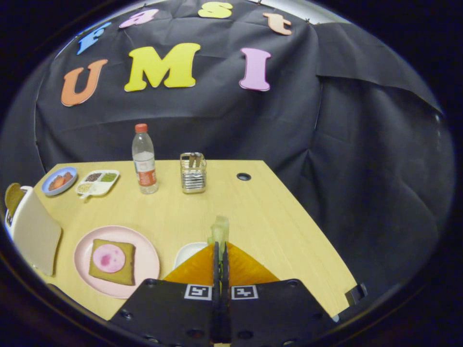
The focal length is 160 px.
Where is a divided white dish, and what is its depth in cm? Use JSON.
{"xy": [97, 182], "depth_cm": 40.8}
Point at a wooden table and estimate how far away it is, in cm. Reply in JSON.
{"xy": [271, 221], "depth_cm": 40.0}
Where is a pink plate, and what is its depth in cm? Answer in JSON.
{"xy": [146, 258], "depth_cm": 23.5}
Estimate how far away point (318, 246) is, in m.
0.316
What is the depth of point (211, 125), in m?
0.744
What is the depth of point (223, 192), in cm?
50.3
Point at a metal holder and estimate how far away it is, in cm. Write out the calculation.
Position in the image: (193, 172)
Edges: (181, 173), (206, 173)
Size in pixels = 206 - 181 = 25 px
Physical size ~ 7.5 cm
Distance = focal length * physical size / size in pixels = 160 * 7.5 / 25 = 48.0 cm
